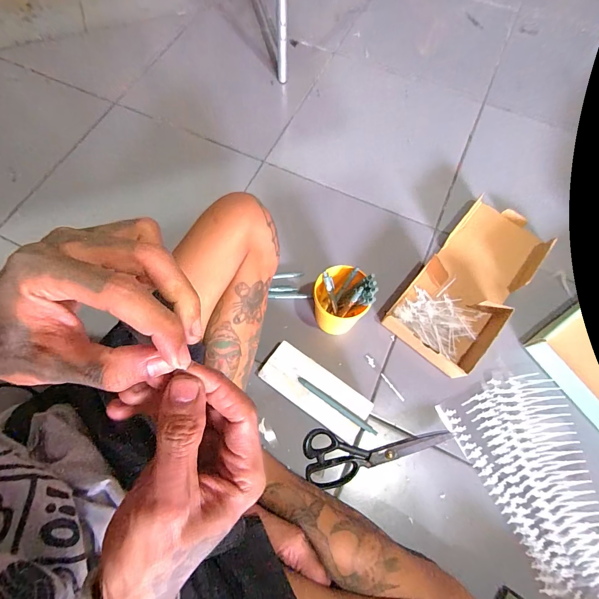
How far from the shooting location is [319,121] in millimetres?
766

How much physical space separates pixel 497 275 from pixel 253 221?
0.474m

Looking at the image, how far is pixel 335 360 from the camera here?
0.576m

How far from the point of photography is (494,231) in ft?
2.102

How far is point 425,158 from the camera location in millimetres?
685

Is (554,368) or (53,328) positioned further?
(554,368)

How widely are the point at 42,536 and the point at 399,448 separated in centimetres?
44.6

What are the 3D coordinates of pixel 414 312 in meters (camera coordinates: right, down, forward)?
(0.214, 0.024, 0.603)

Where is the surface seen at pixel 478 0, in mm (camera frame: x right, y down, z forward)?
(469, -785, 852)

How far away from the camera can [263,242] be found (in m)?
0.466

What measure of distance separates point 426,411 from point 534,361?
0.700 feet

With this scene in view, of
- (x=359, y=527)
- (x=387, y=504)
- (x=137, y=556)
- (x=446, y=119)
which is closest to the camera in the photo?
(x=137, y=556)

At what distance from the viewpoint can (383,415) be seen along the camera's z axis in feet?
1.780

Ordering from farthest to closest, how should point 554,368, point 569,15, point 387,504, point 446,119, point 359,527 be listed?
point 569,15
point 446,119
point 554,368
point 387,504
point 359,527

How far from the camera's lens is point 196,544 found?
16.9 centimetres

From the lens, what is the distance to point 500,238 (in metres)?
0.635

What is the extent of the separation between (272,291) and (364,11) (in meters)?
0.774

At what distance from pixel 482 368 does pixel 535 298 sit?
16.9 cm

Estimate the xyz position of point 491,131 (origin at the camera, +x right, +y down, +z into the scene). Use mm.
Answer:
(430, -376, 727)

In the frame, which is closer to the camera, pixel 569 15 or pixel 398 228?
pixel 398 228

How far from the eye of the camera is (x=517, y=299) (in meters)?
0.591

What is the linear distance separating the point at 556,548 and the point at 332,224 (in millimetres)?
645

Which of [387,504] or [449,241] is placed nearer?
[387,504]
